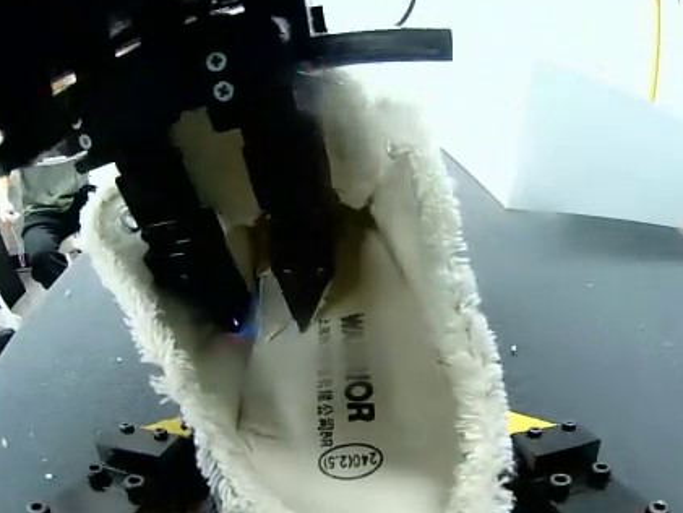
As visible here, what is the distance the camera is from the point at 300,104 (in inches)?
3.11

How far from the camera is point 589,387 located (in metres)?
0.118

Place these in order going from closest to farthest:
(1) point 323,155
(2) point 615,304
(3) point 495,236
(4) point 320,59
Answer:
(4) point 320,59 < (1) point 323,155 < (2) point 615,304 < (3) point 495,236

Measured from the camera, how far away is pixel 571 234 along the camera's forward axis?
24.5 centimetres

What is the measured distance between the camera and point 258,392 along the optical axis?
0.345 feet

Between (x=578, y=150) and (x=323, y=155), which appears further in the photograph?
(x=578, y=150)

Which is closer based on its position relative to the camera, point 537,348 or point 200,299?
point 200,299

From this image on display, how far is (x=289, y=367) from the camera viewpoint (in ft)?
0.365

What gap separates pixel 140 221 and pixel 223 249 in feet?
0.102

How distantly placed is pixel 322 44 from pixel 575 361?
166 mm

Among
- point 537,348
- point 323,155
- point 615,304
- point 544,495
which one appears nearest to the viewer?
point 544,495

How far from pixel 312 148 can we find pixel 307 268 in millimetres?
43

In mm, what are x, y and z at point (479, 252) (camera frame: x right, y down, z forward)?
(93, -4, 219)

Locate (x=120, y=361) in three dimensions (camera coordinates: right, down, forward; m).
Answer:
(-0.109, 0.049, 0.137)

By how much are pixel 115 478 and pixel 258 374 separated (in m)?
0.063

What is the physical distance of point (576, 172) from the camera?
25.8cm

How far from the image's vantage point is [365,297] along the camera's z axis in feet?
0.397

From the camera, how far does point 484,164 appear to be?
0.325 meters

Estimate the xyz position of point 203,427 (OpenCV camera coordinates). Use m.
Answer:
(-0.034, 0.040, 0.070)

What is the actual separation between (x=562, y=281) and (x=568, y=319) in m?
0.039

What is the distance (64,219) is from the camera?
3.410 ft

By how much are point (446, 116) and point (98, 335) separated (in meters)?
0.460
